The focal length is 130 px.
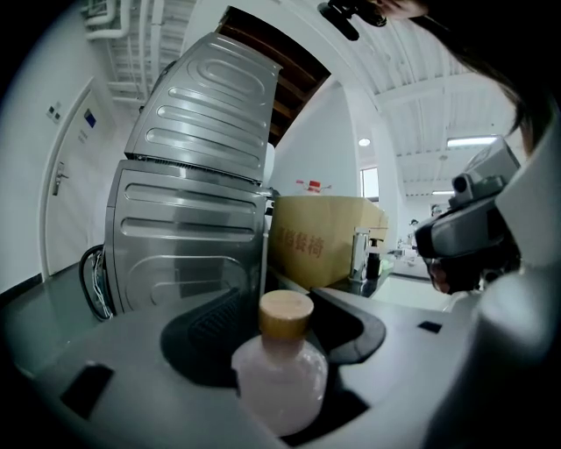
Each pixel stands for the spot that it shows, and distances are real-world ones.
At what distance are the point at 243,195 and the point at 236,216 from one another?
3.00 inches

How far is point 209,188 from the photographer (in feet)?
1.20

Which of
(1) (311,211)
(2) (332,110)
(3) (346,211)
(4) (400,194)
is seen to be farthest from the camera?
(4) (400,194)

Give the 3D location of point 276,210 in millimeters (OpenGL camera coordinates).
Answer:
(-21, 83, -813)

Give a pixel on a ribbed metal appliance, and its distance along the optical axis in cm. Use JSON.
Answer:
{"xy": [193, 218], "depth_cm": 34.0}

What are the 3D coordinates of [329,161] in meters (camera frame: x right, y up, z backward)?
(0.467, 0.596, -1.146)

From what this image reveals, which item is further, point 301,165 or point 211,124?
point 301,165

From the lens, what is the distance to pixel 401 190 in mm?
1308

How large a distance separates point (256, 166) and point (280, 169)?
1.39 m

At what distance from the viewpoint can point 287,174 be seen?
1.61 metres

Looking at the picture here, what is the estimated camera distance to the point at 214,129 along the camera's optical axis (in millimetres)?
354

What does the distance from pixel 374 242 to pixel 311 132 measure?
1.44 m

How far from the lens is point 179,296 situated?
304 mm

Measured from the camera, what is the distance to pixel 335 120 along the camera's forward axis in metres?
1.08

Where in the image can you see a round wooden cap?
[286,314]

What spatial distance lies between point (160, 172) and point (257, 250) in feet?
1.29

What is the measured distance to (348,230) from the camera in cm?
45.7

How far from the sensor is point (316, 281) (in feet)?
1.77

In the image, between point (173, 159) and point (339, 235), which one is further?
point (339, 235)

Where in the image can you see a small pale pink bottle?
[280, 373]
